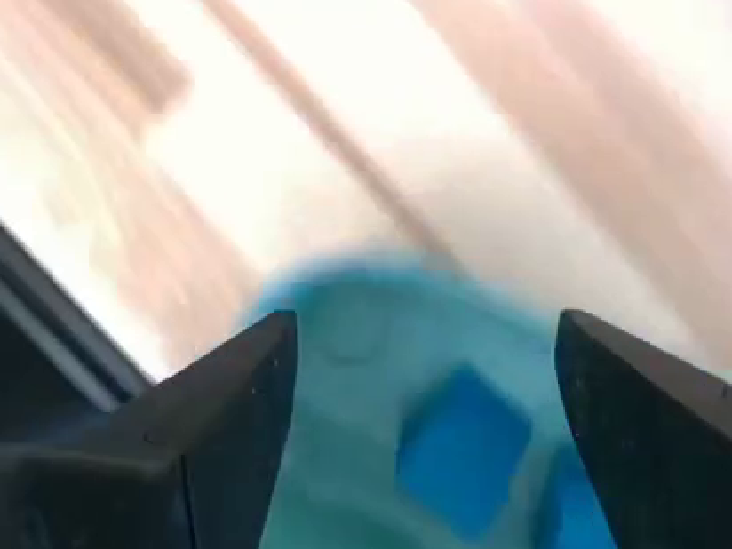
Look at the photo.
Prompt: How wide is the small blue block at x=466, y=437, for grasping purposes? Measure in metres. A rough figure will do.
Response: 0.04 m

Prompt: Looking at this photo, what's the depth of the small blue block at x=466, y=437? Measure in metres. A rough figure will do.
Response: 0.18 m

